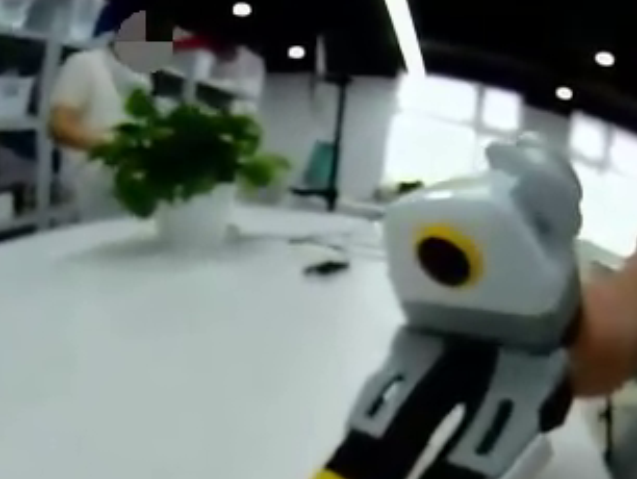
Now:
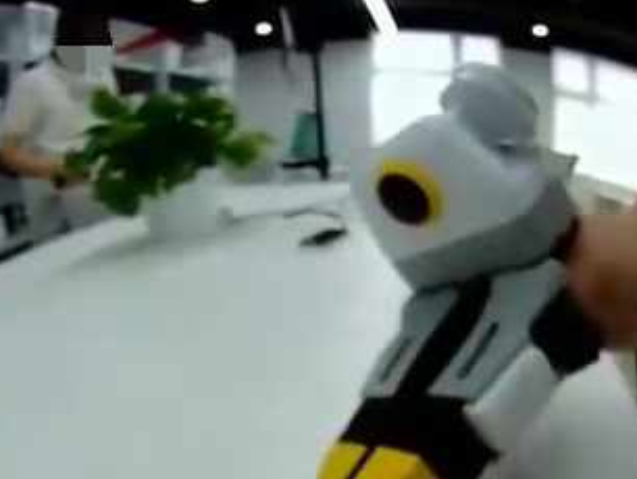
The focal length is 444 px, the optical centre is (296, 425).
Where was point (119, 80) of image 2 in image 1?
[153, 80]
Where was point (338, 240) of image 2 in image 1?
[339, 273]
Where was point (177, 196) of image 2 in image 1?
[193, 206]
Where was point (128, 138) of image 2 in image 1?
[155, 142]
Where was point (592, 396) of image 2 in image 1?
[562, 449]
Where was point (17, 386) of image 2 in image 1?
[21, 361]
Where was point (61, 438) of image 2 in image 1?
[63, 416]
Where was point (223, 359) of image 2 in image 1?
[224, 367]
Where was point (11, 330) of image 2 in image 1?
[16, 307]
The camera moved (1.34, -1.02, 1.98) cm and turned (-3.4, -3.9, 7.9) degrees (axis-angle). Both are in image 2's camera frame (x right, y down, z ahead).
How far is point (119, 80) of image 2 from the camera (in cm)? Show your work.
In image 1: (153, 80)
Lens distortion: too large to triangulate
Estimated depth ≈ 238.3 cm
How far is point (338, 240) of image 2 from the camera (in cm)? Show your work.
In image 1: (339, 273)
Lens distortion: too large to triangulate
Estimated depth ≈ 62.8 cm
